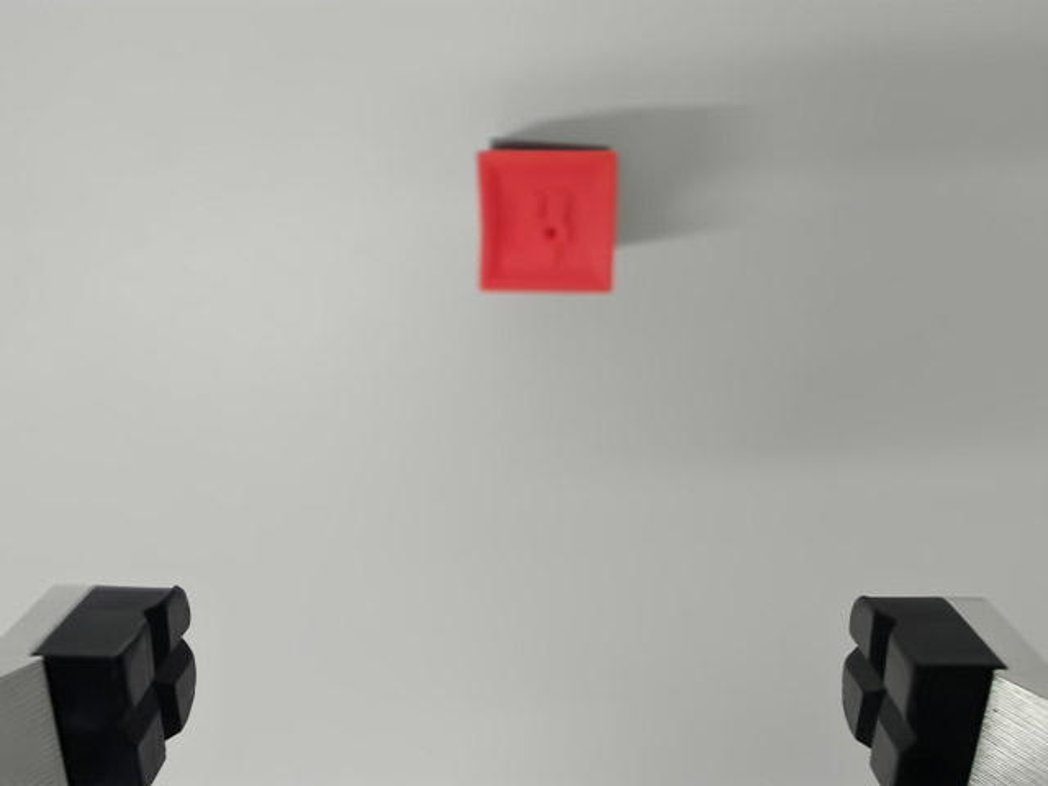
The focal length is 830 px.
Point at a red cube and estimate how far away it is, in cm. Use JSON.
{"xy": [547, 218], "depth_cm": 32.9}
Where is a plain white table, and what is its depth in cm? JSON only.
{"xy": [295, 410], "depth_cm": 46.0}
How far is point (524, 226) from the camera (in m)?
0.329
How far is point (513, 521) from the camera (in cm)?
47.7
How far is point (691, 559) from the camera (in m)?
0.482
